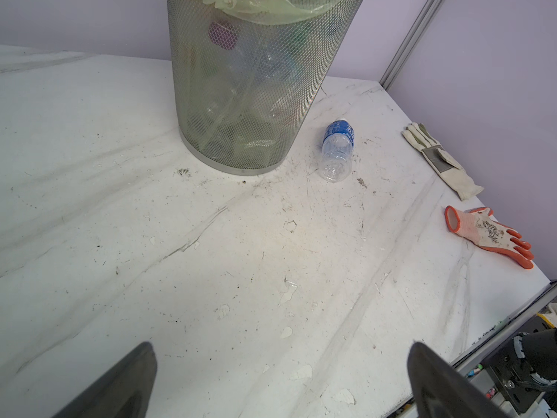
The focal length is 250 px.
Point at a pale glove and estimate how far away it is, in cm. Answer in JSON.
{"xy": [452, 173], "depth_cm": 67.0}
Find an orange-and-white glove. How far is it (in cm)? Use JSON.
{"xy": [474, 224], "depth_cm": 55.9}
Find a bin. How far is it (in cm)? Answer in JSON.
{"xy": [252, 62], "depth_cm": 29.4}
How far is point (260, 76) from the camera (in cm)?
30.5
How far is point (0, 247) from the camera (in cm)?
27.8
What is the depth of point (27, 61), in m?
0.43
